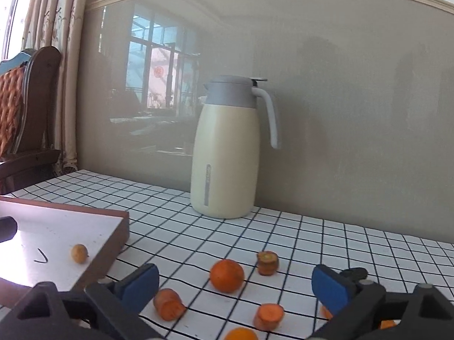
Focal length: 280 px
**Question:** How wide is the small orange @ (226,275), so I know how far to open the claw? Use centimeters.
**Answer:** 4.1 cm

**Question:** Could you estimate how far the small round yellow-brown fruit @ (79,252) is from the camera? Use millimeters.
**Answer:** 318 mm

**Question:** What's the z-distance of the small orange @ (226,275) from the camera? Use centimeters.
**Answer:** 31.1 cm

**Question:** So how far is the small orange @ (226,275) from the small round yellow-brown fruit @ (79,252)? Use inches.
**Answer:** 7.8 in

